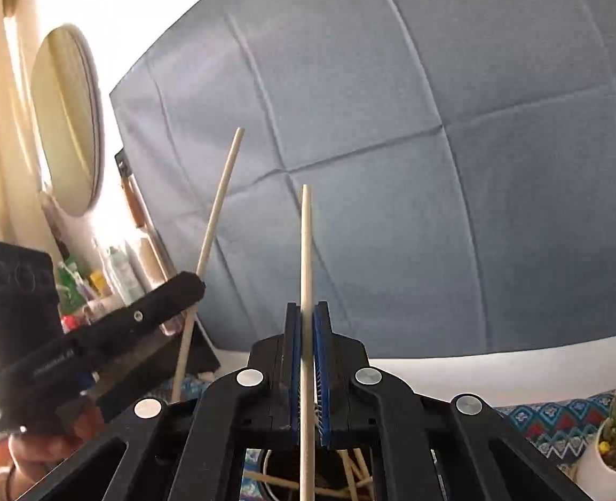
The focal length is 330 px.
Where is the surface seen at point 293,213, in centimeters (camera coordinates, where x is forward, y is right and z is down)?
(44.5, -2.0, -5.0)

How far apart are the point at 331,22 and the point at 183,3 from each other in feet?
0.875

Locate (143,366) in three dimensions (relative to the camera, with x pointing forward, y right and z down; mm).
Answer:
(596, -340, 246)

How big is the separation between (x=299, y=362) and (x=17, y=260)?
8.03 inches

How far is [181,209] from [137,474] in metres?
0.571

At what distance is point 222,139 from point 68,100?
596 mm

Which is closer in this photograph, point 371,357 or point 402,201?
point 402,201

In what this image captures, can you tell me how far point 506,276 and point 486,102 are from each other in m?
0.196

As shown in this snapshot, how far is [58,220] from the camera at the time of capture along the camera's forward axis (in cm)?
97.4

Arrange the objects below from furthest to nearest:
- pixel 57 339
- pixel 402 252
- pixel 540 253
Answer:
pixel 402 252, pixel 540 253, pixel 57 339

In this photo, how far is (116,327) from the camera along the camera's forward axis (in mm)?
145

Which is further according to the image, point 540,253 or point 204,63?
point 204,63

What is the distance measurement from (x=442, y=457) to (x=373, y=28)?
1.208 ft

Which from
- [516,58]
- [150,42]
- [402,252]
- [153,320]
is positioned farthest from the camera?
[150,42]

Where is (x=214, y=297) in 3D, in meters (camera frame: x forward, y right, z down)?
(0.633, -0.185, 0.094)

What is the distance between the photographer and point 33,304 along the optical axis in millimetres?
164

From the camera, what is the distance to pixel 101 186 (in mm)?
709

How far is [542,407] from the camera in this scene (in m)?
0.274

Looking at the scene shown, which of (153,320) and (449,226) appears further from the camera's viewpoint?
(449,226)

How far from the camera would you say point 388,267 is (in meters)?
0.407

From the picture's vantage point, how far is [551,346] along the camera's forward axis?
33.4 centimetres

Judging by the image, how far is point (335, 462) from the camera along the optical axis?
0.225 meters

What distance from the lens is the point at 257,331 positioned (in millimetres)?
607
